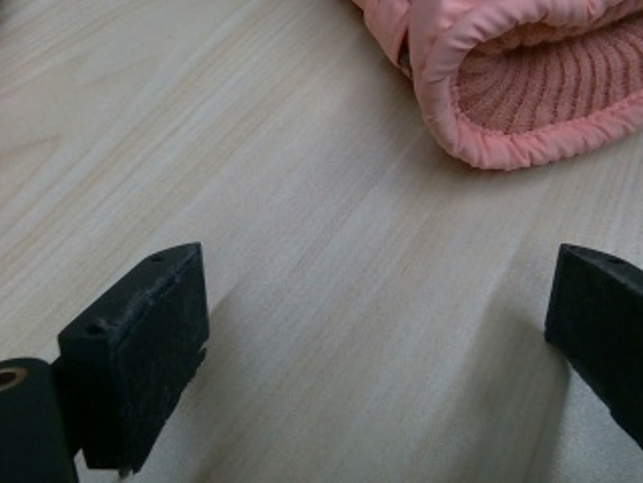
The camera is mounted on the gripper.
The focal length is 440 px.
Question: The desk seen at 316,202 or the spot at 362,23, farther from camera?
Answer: the spot at 362,23

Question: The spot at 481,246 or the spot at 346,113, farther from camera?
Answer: the spot at 346,113

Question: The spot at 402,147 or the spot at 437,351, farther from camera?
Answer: the spot at 402,147

